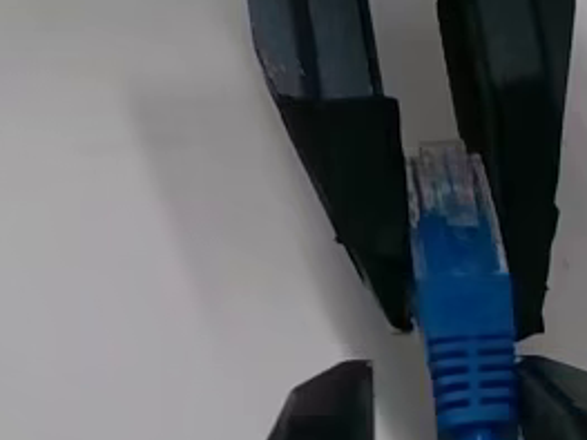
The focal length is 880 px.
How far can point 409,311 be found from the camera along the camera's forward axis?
0.367 ft

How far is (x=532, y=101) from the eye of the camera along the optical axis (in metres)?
0.110

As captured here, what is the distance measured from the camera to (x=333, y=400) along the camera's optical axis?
3.32 inches

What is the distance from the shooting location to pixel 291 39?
11.5 cm

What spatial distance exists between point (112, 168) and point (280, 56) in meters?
0.074

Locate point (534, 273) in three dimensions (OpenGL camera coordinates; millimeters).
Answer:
(31, -7, -110)

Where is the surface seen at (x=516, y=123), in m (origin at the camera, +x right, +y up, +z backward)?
(0.028, 0.012, -0.110)

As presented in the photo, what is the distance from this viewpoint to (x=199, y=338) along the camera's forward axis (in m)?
0.160

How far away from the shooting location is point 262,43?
0.381ft

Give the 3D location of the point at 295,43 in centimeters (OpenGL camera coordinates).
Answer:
(0.1, 2.2, -11.4)

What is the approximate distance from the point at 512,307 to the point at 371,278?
19 millimetres

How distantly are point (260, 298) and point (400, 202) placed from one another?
60mm

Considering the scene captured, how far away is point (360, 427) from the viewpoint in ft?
0.265

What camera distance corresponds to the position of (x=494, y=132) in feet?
0.365

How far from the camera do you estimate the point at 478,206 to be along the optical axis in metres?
0.114
